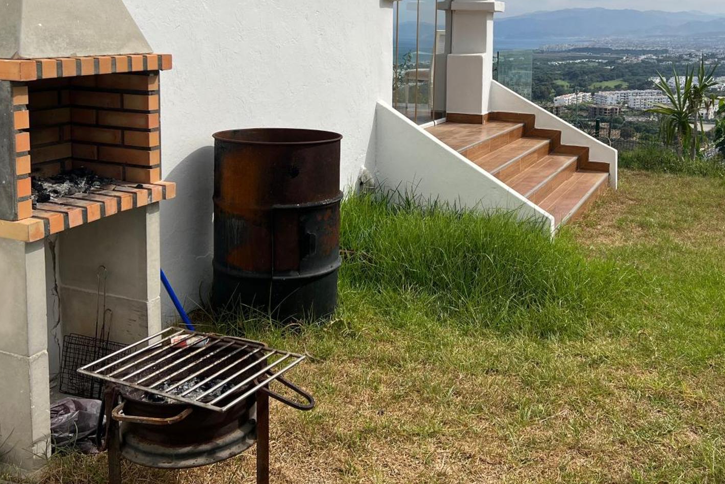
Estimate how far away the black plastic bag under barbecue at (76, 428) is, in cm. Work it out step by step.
Edge pixels: (76, 397), (76, 449)
True size ≈ 21.8 cm
Size in pixels = 449 - 397 = 52 px
Focal length ≈ 780 px
Distance from the camera = focal length · true size / size in pixels = 780 · 21.8 / 52 = 327.0 cm
